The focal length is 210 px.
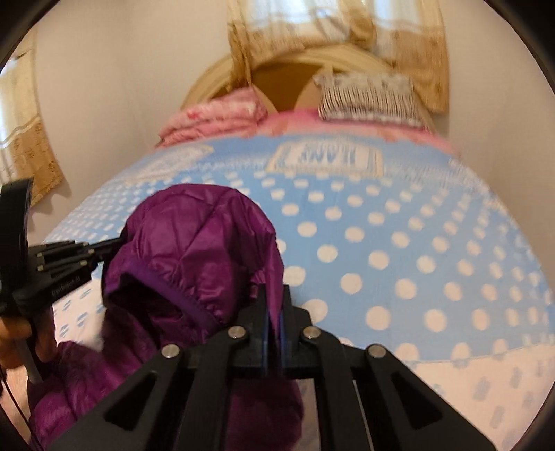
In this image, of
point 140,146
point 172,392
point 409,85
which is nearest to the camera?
point 172,392

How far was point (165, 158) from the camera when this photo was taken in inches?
32.20

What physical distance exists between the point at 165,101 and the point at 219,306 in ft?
6.510

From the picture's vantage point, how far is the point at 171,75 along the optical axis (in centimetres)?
122.9

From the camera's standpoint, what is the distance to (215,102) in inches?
39.47

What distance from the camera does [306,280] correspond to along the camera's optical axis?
26.1 cm

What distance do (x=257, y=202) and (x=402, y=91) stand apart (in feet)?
3.757

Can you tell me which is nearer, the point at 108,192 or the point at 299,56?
the point at 108,192

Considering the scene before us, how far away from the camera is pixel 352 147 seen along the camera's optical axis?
2.003 ft

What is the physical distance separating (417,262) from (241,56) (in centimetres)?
146.0

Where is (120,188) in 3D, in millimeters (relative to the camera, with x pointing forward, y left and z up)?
(659, 582, 182)

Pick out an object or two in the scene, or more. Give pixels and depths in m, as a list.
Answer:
- bedspread (416,243): 0.278 m

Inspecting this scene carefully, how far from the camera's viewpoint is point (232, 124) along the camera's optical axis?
951mm

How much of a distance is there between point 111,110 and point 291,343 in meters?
2.202

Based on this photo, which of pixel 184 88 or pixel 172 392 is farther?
pixel 184 88

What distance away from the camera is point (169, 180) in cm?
59.5

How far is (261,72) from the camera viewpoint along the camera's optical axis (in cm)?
107.3

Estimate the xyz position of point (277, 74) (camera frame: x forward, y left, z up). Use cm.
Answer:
(106.1, -4.2, 102.4)
